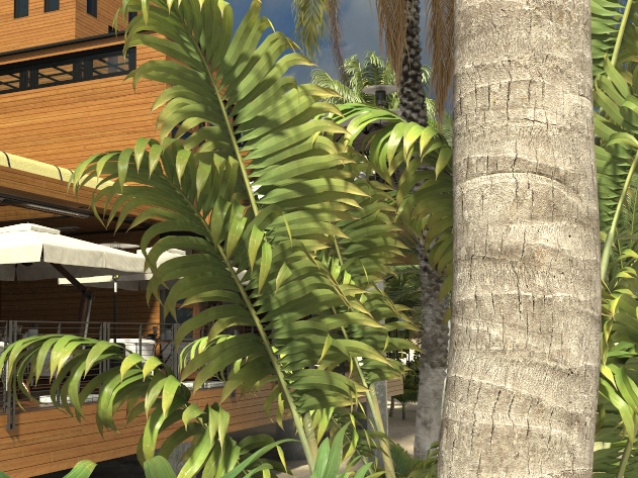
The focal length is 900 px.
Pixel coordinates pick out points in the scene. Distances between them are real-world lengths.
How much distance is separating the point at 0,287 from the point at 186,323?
16.2m

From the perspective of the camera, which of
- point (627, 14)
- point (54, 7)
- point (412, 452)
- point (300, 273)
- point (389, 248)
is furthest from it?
point (54, 7)

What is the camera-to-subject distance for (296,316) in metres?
3.74

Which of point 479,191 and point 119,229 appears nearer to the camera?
point 479,191

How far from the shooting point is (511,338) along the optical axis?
2355mm

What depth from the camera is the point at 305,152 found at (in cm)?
386

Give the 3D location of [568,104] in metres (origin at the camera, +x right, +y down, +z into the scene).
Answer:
(0.67, -0.36, 2.45)

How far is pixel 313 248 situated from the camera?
397 cm

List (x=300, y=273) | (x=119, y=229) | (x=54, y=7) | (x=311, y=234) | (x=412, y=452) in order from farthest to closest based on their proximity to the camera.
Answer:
(x=54, y=7)
(x=412, y=452)
(x=119, y=229)
(x=311, y=234)
(x=300, y=273)

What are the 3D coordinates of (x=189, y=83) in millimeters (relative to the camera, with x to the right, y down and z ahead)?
(-552, -664, 3790)

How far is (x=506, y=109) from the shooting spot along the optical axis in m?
2.45

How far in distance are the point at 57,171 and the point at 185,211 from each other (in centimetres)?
1257

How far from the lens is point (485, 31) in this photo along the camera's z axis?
2.51 metres

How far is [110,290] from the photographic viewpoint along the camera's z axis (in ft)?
58.6

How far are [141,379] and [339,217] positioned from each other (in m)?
1.11

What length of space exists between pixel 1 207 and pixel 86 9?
14943mm

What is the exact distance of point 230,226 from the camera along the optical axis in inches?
132

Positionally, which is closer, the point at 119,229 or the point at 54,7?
the point at 119,229

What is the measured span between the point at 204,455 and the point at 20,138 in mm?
17007

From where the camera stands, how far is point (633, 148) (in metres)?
4.33

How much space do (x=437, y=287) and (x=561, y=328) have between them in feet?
33.4

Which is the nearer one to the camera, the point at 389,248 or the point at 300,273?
the point at 300,273

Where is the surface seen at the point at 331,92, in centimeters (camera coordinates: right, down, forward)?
(5, -60, 370)
